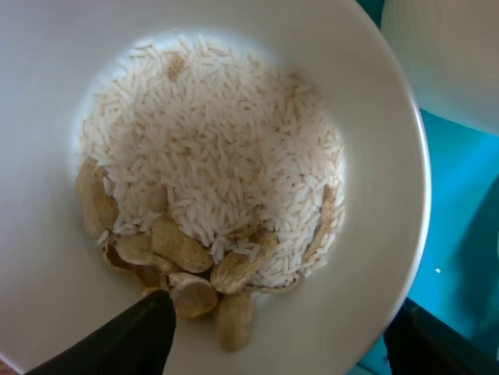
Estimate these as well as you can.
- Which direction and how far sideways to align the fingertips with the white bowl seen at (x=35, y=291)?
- 6.9 cm to the left
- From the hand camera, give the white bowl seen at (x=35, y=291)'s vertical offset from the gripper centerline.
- 0.4 cm up
